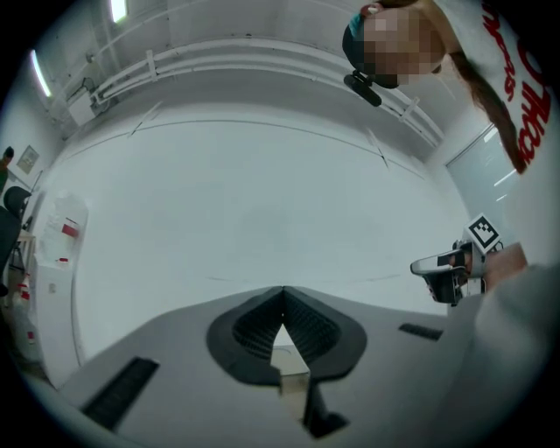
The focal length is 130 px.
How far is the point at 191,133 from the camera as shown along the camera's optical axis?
2.417ft

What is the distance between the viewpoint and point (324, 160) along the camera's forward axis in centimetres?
81.5

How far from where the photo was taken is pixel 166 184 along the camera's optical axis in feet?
1.862

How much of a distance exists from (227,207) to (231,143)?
471 millimetres

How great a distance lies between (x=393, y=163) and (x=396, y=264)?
1.083m

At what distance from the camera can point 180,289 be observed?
41.5 centimetres

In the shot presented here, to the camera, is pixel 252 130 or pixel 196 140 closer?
pixel 196 140

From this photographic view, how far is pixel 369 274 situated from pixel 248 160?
893 millimetres

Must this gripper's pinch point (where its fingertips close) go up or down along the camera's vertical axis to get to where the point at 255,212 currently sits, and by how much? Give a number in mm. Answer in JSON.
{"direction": "up", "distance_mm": 102}

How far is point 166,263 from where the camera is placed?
17.24 inches

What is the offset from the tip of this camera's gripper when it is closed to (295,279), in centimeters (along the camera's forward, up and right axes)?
(39.7, -17.6, 5.2)

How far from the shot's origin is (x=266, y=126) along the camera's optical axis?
2.842 feet

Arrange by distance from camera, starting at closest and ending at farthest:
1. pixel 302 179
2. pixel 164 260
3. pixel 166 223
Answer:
1. pixel 164 260
2. pixel 166 223
3. pixel 302 179

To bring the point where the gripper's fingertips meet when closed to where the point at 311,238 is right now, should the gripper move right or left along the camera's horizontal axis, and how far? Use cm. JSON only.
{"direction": "right", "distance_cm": 13.1}

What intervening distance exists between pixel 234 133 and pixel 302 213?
727 mm

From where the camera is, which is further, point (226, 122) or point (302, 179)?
point (226, 122)

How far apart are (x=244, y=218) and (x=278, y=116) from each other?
3.486 feet

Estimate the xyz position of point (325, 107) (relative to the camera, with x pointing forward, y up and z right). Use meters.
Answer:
(1.330, 1.499, 0.588)

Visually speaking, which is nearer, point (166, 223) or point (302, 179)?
point (166, 223)

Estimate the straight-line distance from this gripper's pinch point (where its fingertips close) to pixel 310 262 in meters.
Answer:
0.464

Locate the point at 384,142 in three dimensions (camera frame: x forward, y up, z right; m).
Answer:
(1.307, 1.066, 1.372)

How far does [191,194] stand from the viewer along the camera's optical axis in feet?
1.872

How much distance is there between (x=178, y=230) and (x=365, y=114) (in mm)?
2686

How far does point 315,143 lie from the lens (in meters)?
0.878

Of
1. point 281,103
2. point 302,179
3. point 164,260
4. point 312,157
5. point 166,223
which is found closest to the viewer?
point 164,260

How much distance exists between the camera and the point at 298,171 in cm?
73.2

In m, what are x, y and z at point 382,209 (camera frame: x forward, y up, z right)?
(0.748, 0.089, 0.681)
